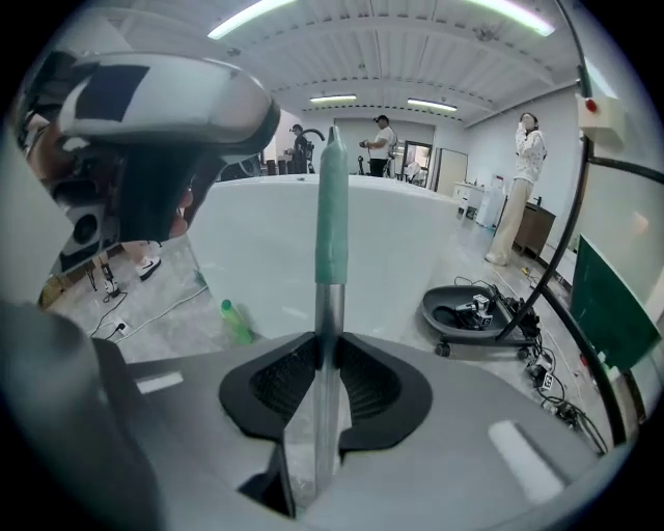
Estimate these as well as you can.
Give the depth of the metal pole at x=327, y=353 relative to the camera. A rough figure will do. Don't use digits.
Ninety-seven millimetres

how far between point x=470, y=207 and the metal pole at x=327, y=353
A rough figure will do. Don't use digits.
Four thousand five hundred seventy-eight millimetres

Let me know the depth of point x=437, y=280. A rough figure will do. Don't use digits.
Nine hundred seventy-nine millimetres

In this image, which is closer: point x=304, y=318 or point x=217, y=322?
Point x=304, y=318

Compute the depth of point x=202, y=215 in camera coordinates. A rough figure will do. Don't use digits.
Three hundred forty-nine millimetres

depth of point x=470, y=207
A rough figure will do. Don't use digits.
Two thousand nine hundred forty millimetres

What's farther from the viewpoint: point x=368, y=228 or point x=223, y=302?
Point x=223, y=302

